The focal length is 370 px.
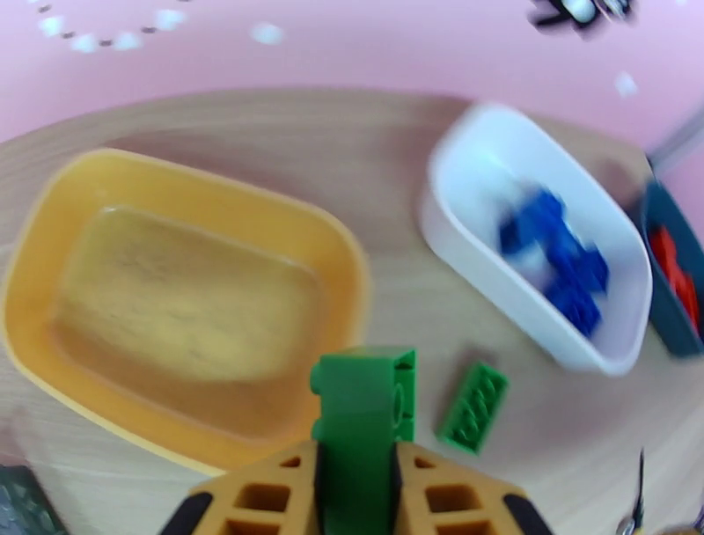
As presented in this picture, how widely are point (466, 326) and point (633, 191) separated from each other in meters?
0.386

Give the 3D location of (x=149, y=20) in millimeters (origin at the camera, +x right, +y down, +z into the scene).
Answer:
(-171, -211, 208)

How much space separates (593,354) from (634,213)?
21.6cm

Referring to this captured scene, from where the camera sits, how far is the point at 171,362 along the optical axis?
0.227 m

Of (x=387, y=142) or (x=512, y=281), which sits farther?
(x=387, y=142)

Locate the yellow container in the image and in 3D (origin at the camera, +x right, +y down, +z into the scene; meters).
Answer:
(52, 201), at (-0.217, -0.053, 0.188)

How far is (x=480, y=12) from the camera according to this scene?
0.257 meters

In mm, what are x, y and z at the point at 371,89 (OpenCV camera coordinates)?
(17, -192, 347)

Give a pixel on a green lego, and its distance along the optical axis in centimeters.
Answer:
(365, 395), 7.8 centimeters

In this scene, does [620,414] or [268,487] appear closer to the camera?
[268,487]

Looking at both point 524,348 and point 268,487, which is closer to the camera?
point 268,487

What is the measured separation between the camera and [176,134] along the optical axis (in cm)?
28.6

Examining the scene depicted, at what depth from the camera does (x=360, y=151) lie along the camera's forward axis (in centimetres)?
31.7

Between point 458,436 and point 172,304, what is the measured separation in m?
0.226

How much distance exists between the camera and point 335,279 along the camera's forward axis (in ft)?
0.809

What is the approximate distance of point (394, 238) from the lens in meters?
0.297

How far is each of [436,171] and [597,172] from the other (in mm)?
315

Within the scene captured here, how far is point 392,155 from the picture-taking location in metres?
0.323

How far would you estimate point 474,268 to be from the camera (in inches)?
10.48
